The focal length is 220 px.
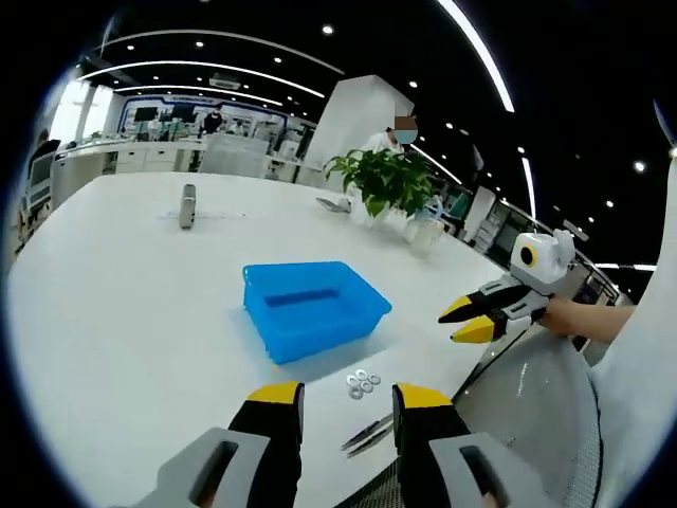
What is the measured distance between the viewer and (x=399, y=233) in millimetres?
950

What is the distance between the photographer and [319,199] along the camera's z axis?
946 mm

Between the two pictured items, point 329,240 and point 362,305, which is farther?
point 329,240

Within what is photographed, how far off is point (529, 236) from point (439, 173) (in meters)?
5.021

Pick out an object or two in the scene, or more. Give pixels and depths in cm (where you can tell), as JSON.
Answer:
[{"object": "table", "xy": [127, 307]}, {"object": "washers", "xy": [363, 380], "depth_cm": 23.8}]

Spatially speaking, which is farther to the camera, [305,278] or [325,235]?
[325,235]

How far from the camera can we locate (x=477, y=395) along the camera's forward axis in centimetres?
25.9

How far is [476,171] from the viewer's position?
68.41 inches

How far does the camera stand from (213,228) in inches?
15.99

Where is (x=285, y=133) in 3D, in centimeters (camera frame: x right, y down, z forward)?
(-147.9, -317.2, 411.6)

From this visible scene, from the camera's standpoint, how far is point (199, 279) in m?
0.269

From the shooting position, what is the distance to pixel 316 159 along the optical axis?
293.8cm

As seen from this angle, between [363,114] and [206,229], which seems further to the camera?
[363,114]

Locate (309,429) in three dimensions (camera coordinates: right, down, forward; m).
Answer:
(-0.038, 0.139, 0.165)

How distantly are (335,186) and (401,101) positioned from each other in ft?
5.836

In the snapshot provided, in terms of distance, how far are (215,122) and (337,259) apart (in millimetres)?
5142

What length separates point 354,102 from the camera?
7.836ft

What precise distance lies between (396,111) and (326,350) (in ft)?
11.428
